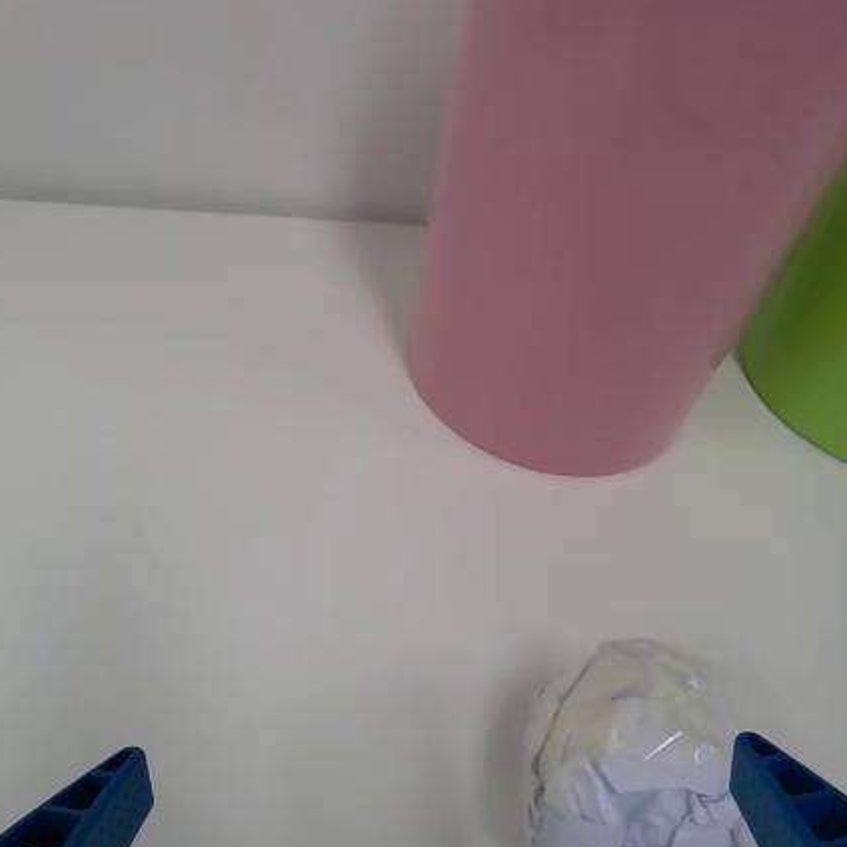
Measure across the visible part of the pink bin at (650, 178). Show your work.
Physical size: about 14.2 cm
Edges: (445, 136), (818, 199)
Apparent size = sqrt((818 - 445)^2 + (199 - 136)^2) = 378 px
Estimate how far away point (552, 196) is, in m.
0.274
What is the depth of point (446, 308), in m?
0.341
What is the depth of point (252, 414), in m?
0.365
